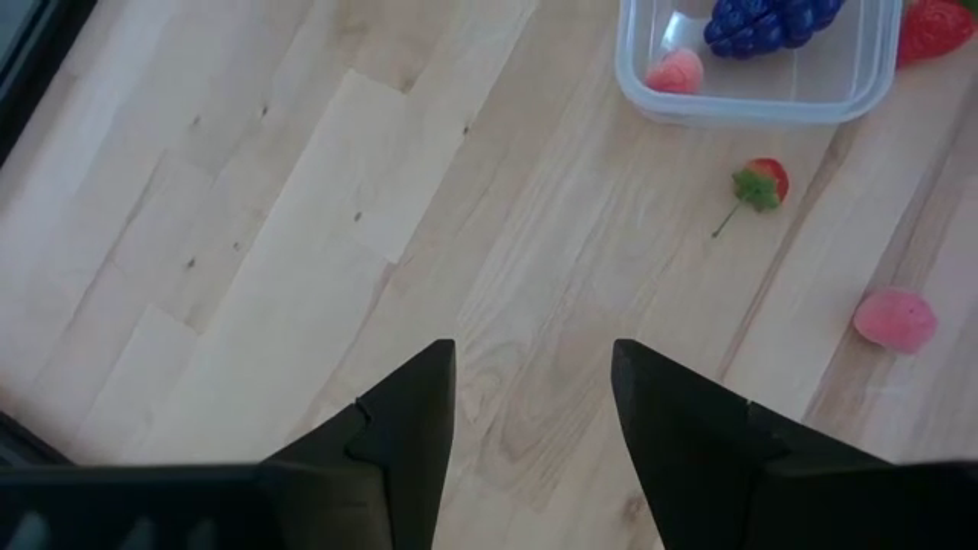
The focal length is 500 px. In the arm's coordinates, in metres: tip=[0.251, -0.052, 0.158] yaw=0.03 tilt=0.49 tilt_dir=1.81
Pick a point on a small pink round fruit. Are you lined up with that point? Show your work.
Small pink round fruit: at (894, 321)
Going straight down, the gripper lands at: (547, 352)
Gap right in the picture ~ 0.166 m
Gap up in the picture ~ 0.015 m
Picture right, in the arm's axes = (cos(yaw), sin(yaw)) = (cos(0.03), sin(0.03)) = (1.000, 0.030)
Picture up, in the arm's axes = (-sin(yaw), cos(yaw)) = (-0.030, 1.000)
Move = gap right * picture right + gap up * picture up = 0.166 * (1.000, 0.030) + 0.015 * (-0.030, 1.000) = (0.166, 0.020) m
Target = tip + move = (0.251, -0.052) + (0.166, 0.020) = (0.417, -0.032) m
Length of the move = sqrt(0.166**2 + 0.020**2) = 0.167 m
Lined up (within 0.02 m)? 0.167 >= 0.02, so no
